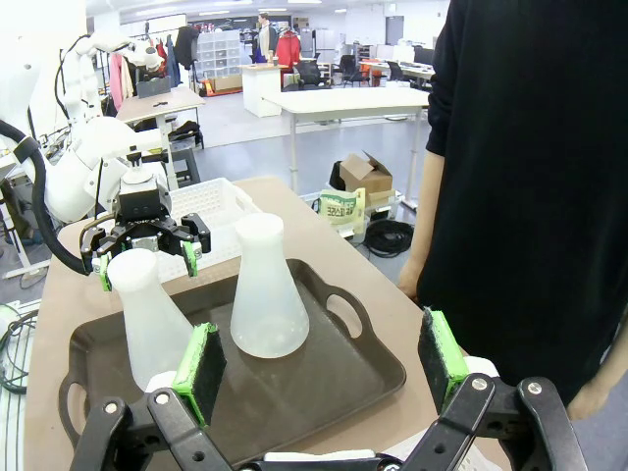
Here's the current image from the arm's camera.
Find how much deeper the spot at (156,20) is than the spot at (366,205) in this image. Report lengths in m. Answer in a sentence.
Relative to the spot at (366,205), the spot at (156,20) is further back by 2.88 m.
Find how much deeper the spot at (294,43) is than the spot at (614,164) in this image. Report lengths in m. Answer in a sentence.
Relative to the spot at (614,164), the spot at (294,43) is further back by 5.22 m.
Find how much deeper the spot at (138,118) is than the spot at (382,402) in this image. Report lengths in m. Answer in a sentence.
Relative to the spot at (382,402), the spot at (138,118) is further back by 1.47 m.
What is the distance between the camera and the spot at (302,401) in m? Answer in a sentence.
The spot at (302,401) appears at a camera distance of 0.38 m.
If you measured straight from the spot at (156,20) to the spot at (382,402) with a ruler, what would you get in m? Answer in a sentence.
The Euclidean distance from the spot at (156,20) to the spot at (382,402) measures 6.90 m.
